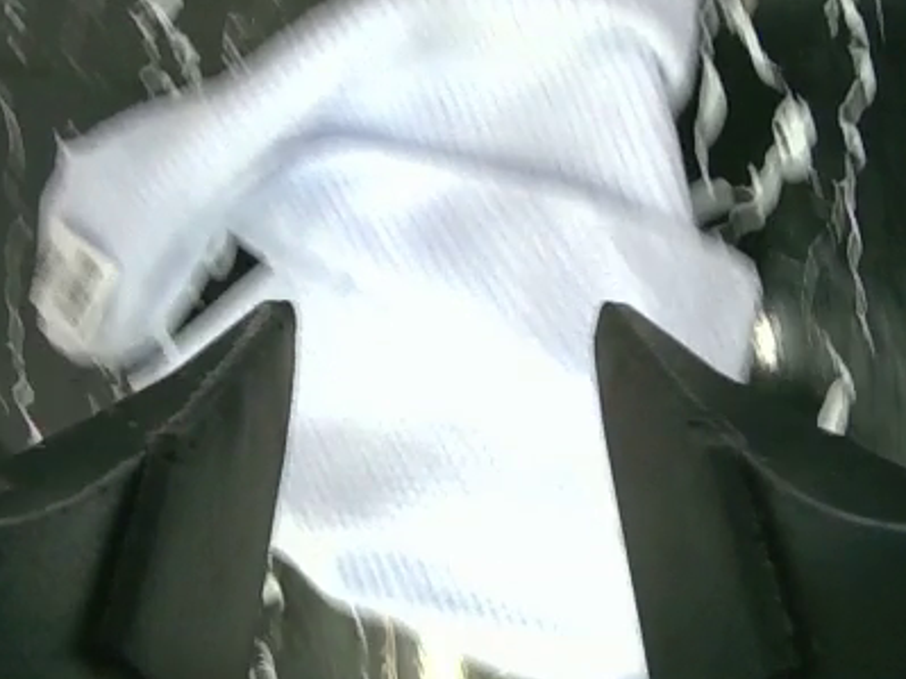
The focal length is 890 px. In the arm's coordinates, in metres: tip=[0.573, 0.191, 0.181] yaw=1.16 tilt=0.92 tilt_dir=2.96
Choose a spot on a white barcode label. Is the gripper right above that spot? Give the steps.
White barcode label: at (69, 291)
Spot straight below the gripper: (572, 278)
Offset right in the image: about -0.177 m
Offset up in the image: about -0.006 m
Image right, in the arm's axes = (cos(yaw), sin(yaw)) = (cos(1.16), sin(1.16)) = (0.399, 0.917)
Image up, in the arm's axes = (-sin(yaw), cos(yaw)) = (-0.917, 0.399)
Move = offset right * image right + offset up * image up = -0.177 * (0.399, 0.917) + (-0.006) * (-0.917, 0.399) = (-0.065, -0.165) m
Goal = tip + move = (0.573, 0.191) + (-0.065, -0.165) = (0.508, 0.026) m
Length of the move = sqrt((-0.065)^2 + (-0.165)^2) = 0.177 m
Lined up (within 0.02 m)? 0.177 >= 0.02, so no
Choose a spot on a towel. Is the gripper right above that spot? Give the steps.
Towel: at (448, 171)
Spot straight below the gripper: (572, 278)
Offset right in the image: about -0.041 m
Offset up in the image: about 0.034 m
Image right, in the arm's axes = (cos(yaw), sin(yaw)) = (cos(1.16), sin(1.16)) = (0.399, 0.917)
Image up, in the arm's axes = (-sin(yaw), cos(yaw)) = (-0.917, 0.399)
Move = offset right * image right + offset up * image up = -0.041 * (0.399, 0.917) + 0.034 * (-0.917, 0.399) = (-0.048, -0.024) m
Goal = tip + move = (0.573, 0.191) + (-0.048, -0.024) = (0.525, 0.167) m
Length of the move = sqrt((-0.048)^2 + (-0.024)^2) = 0.054 m
Lined up (within 0.02 m)? 0.054 >= 0.02, so no
